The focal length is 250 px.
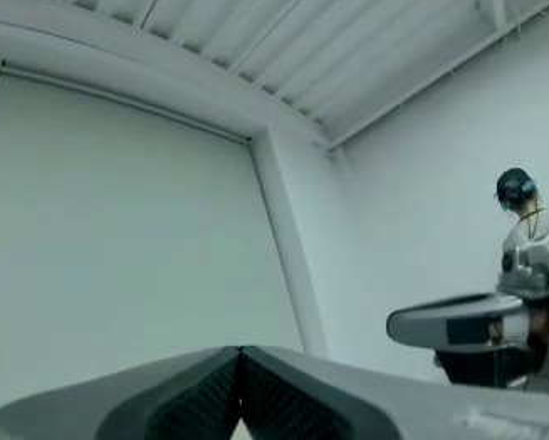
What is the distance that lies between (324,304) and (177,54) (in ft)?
5.851

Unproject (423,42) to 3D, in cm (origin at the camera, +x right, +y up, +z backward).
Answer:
(130.8, 145.7, -176.6)

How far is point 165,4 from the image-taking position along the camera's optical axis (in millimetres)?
1084

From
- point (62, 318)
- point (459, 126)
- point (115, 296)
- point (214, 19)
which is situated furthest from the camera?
point (459, 126)

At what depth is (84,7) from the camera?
902 millimetres

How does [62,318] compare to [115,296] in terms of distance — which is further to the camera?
[115,296]

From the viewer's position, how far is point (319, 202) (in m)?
1.950

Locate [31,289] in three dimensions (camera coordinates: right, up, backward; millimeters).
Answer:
(-859, -262, -639)

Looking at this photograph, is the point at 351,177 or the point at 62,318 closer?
the point at 62,318

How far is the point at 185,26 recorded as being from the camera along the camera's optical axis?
1249 mm

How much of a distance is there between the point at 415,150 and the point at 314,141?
907mm

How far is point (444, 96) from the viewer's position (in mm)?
1991

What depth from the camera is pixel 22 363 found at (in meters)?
0.533

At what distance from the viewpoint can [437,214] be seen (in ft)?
6.377

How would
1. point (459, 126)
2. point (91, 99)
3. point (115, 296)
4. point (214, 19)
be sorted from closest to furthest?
point (115, 296)
point (91, 99)
point (214, 19)
point (459, 126)

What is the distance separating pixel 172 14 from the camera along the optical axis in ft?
3.784

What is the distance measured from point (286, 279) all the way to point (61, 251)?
123.3 centimetres

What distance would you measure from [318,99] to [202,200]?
4.900 feet

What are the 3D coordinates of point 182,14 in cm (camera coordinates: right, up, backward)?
(-50.0, 122.7, -117.4)

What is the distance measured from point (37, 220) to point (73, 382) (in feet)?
2.086

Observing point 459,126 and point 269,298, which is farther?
point 459,126

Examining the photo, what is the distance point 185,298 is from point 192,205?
0.500 m

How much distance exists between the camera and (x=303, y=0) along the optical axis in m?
1.307
